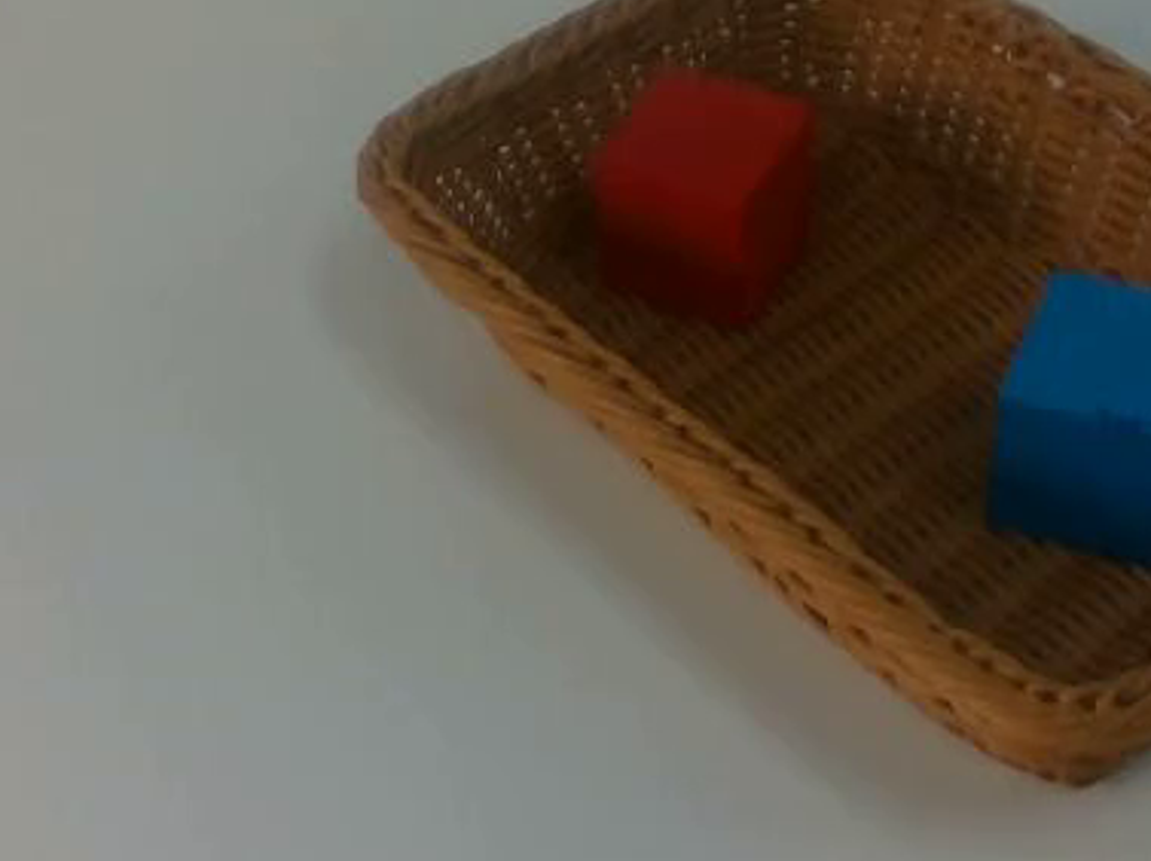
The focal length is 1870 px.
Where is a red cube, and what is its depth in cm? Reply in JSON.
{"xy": [703, 178], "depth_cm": 52.5}
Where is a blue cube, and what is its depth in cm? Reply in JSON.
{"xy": [1115, 383], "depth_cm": 46.1}
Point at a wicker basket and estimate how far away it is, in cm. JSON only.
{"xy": [993, 154], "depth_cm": 57.4}
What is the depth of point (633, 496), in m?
0.531
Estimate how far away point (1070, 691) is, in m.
0.401
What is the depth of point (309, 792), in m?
0.472
